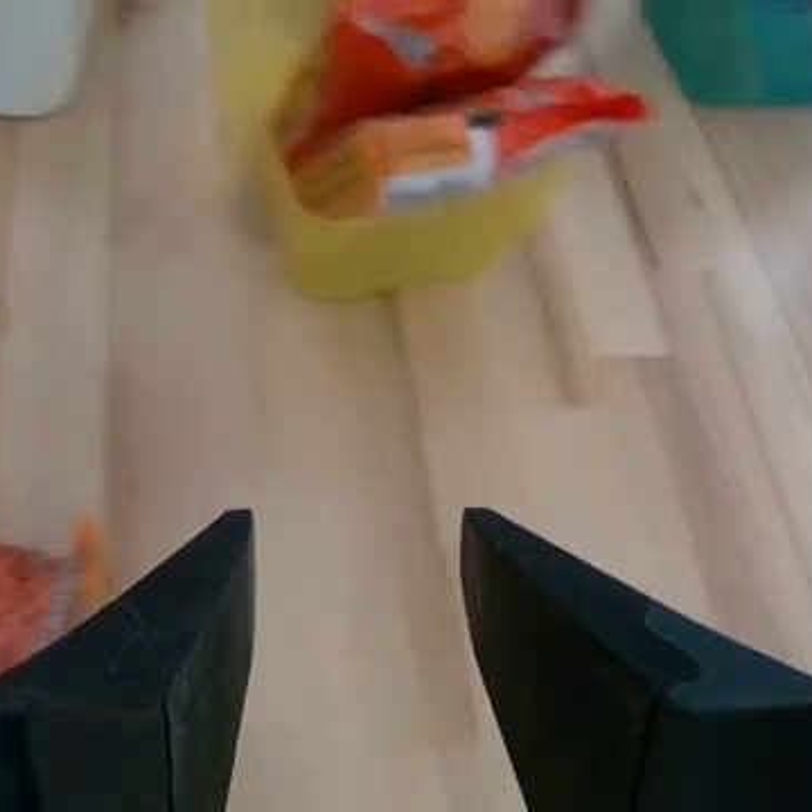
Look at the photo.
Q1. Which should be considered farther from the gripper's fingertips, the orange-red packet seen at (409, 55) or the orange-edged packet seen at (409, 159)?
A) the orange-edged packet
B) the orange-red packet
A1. B

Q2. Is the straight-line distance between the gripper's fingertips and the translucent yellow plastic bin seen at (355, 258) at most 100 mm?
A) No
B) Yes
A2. A

